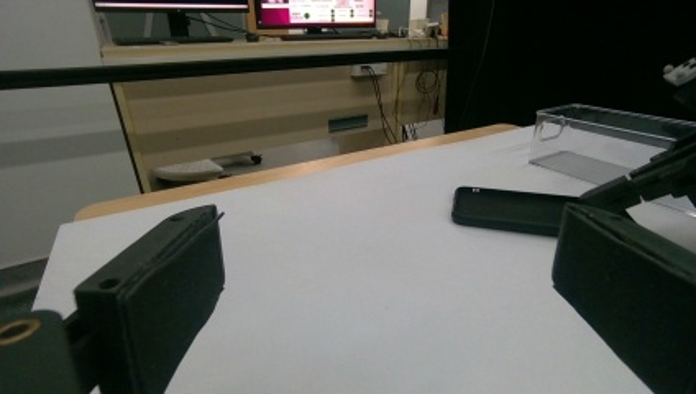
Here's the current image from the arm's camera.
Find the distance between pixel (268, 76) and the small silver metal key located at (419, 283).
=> no small silver metal key visible
